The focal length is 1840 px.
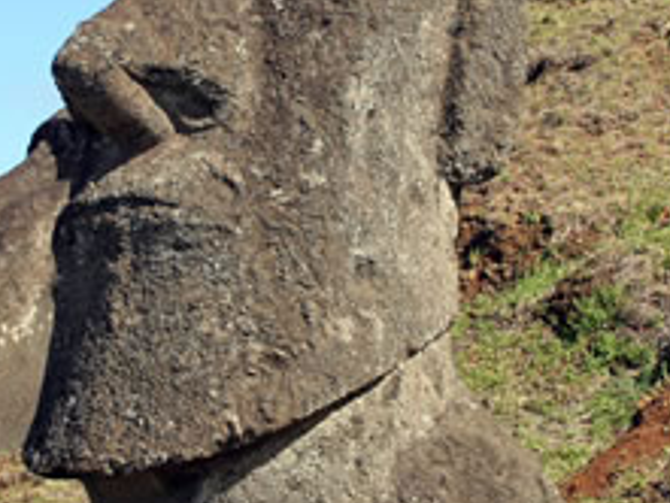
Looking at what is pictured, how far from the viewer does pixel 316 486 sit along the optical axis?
244 inches

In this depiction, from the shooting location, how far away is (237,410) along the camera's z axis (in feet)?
19.4

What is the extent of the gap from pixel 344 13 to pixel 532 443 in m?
4.31

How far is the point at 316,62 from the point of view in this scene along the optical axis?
6.23 metres

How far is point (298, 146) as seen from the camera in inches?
242

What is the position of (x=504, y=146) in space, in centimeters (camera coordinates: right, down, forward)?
(62, -38, 670)

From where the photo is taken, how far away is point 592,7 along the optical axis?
18.1 metres

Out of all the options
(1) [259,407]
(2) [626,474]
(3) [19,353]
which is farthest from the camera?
(3) [19,353]

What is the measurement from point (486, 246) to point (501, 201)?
729mm

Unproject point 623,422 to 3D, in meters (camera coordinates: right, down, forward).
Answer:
(1.56, 0.92, 9.97)

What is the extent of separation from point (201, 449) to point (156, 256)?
64 centimetres

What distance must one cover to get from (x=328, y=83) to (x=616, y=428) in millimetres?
4276

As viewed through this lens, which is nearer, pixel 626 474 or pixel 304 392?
pixel 304 392

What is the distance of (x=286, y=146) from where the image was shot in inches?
242

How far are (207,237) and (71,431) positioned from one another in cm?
76

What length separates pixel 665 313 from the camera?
1106 cm

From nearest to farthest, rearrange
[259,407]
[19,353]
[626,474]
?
[259,407], [626,474], [19,353]

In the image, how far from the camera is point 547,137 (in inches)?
602

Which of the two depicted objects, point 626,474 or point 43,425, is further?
point 626,474

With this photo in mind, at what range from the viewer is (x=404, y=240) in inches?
248

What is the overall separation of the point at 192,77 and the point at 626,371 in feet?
17.0

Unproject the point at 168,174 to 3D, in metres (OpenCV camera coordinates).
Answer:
(-0.55, -0.25, 6.06)
